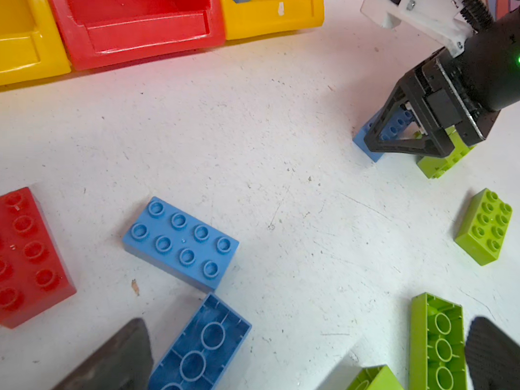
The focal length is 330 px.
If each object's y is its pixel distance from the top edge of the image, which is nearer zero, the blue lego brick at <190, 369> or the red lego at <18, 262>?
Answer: The red lego.
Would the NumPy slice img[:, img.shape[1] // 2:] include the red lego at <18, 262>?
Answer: No.
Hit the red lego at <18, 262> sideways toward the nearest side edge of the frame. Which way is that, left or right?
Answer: Left.
